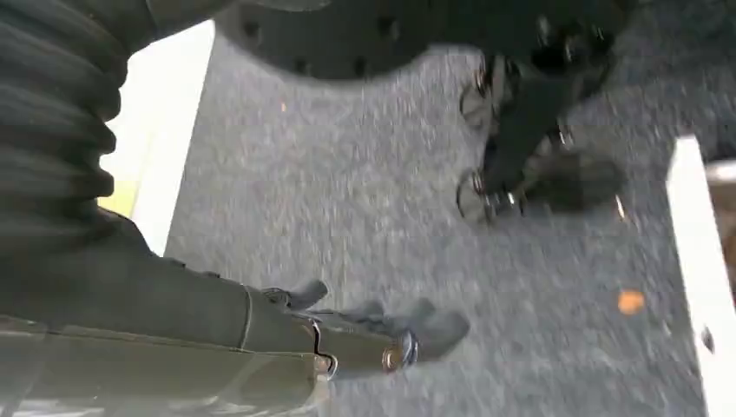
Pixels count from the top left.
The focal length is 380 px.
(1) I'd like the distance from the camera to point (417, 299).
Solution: 28 inches
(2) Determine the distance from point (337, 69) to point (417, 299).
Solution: 23 inches
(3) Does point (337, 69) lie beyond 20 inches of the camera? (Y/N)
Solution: N
